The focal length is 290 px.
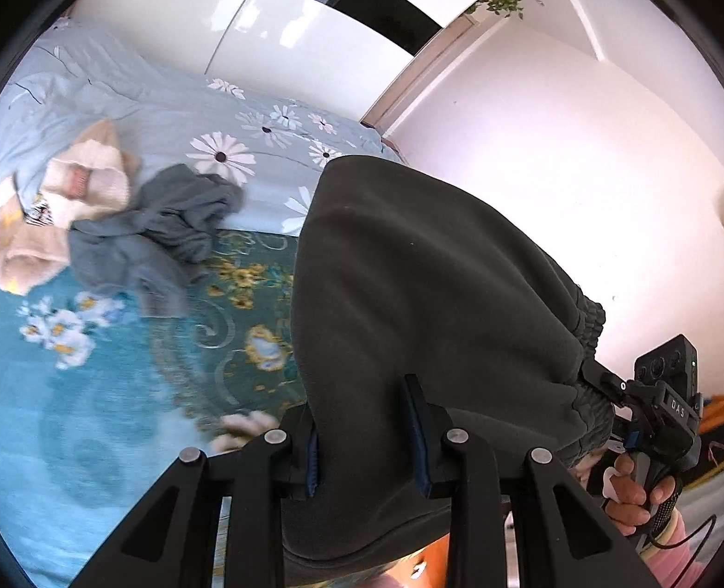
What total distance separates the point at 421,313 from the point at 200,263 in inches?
20.04

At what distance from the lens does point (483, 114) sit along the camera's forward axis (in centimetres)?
139.1

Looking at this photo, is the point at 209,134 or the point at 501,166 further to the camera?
the point at 501,166

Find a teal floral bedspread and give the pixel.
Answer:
(86, 399)

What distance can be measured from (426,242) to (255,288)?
502mm

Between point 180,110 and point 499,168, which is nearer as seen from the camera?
point 180,110

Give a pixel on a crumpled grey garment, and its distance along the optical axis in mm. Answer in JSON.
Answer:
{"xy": [156, 233], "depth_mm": 400}

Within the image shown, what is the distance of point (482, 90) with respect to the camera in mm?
1379

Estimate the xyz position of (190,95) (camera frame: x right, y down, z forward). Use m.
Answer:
(-0.626, -0.739, 0.713)

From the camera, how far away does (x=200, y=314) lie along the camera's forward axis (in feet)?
1.513

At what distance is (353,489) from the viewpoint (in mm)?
90

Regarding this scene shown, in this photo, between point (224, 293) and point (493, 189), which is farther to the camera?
point (493, 189)

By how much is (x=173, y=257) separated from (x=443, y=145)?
1.732 metres

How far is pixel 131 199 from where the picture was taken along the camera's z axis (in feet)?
1.338

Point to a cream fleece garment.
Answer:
[49, 214]

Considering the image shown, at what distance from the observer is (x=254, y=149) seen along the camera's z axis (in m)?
0.746

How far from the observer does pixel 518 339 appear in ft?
0.466

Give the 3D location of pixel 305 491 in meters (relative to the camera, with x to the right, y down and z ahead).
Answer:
(-0.015, 0.053, 0.062)

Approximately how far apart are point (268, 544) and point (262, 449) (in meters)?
0.033

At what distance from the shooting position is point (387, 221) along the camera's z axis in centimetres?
13.0
